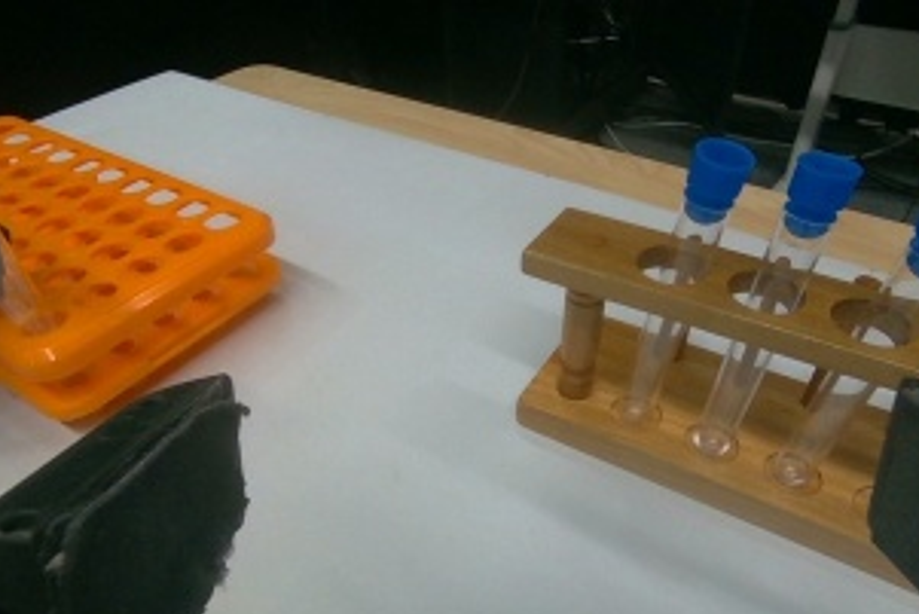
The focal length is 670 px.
How wide is the blue cap at column 719, row 172 where the fingers would close on it?
1.4 cm.
Is it the orange rack at column 148, row 264 or the blue cap at column 719, row 172 that's farther from the camera?
The orange rack.
What's the physical length of the blue cap at column 719, row 172?
2.2 cm.
how far away is the wooden test-tube rack at column 593, row 252 from the blue cap at column 719, row 172
5.0 cm.
